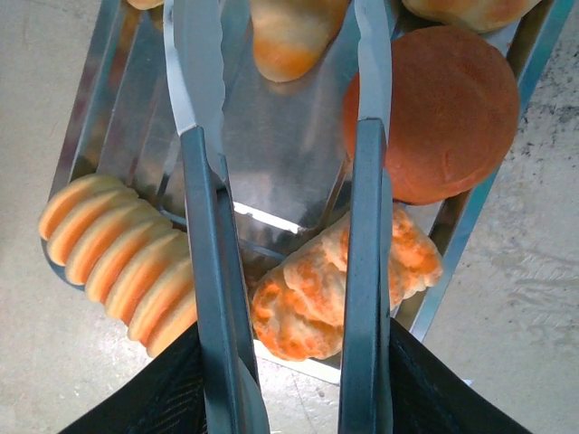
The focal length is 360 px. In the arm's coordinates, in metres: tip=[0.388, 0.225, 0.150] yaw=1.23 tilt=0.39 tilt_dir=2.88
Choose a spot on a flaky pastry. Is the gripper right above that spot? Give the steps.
Flaky pastry: pixel (312, 299)
Spot straight below the gripper: (302, 255)
Offset right in the image ≈ 0.005 m
Offset up in the image ≈ -0.023 m
Image right, in the arm's axes = (cos(yaw), sin(yaw)) = (cos(1.23), sin(1.23)) = (0.334, 0.942)
Image up, in the arm's axes = (-sin(yaw), cos(yaw)) = (-0.942, 0.334)
Move = offset right · image right + offset up · image up = 0.005 · (0.334, 0.942) + (-0.023) · (-0.942, 0.334) = (0.023, -0.003) m
Target = tip + move = (0.388, 0.225) + (0.023, -0.003) = (0.411, 0.222) m
Length of the move = √(0.023² + (-0.003)²) = 0.023 m
Lined up (within 0.02 m)? 0.023 ≥ 0.02, so no
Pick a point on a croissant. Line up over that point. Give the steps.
Croissant: pixel (289, 36)
Spot straight below the gripper: (302, 255)
Offset right in the image ≈ -0.006 m
Offset up in the image ≈ 0.119 m
Image right, in the arm's axes = (cos(yaw), sin(yaw)) = (cos(1.23), sin(1.23)) = (0.334, 0.942)
Image up, in the arm's axes = (-sin(yaw), cos(yaw)) = (-0.942, 0.334)
Move = offset right · image right + offset up · image up = -0.006 · (0.334, 0.942) + 0.119 · (-0.942, 0.334) = (-0.114, 0.034) m
Target = tip + move = (0.388, 0.225) + (-0.114, 0.034) = (0.274, 0.259) m
Length of the move = √((-0.114)² + 0.034²) = 0.119 m
Lined up before moving (within 0.02 m)? 0.119 ≥ 0.02, so no
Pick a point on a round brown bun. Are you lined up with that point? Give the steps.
Round brown bun: pixel (444, 108)
Spot straight below the gripper: (302, 255)
Offset right in the image ≈ 0.069 m
Offset up in the image ≈ 0.075 m
Image right, in the arm's axes = (cos(yaw), sin(yaw)) = (cos(1.23), sin(1.23)) = (0.334, 0.942)
Image up, in the arm's axes = (-sin(yaw), cos(yaw)) = (-0.942, 0.334)
Move = offset right · image right + offset up · image up = 0.069 · (0.334, 0.942) + 0.075 · (-0.942, 0.334) = (-0.048, 0.090) m
Target = tip + move = (0.388, 0.225) + (-0.048, 0.090) = (0.340, 0.315) m
Length of the move = √((-0.048)² + 0.090²) = 0.102 m
Lined up (within 0.02 m)? 0.102 ≥ 0.02, so no
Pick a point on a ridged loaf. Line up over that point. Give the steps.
Ridged loaf: pixel (118, 262)
Spot straight below the gripper: (302, 255)
Offset right in the image ≈ -0.098 m
Offset up in the image ≈ -0.001 m
Image right, in the arm's axes = (cos(yaw), sin(yaw)) = (cos(1.23), sin(1.23)) = (0.334, 0.942)
Image up, in the arm's axes = (-sin(yaw), cos(yaw)) = (-0.942, 0.334)
Move = offset right · image right + offset up · image up = -0.098 · (0.334, 0.942) + (-0.001) · (-0.942, 0.334) = (-0.032, -0.093) m
Target = tip + move = (0.388, 0.225) + (-0.032, -0.093) = (0.356, 0.132) m
Length of the move = √((-0.032)² + (-0.093)²) = 0.098 m
Lined up before moving (within 0.02 m)? 0.098 ≥ 0.02, so no
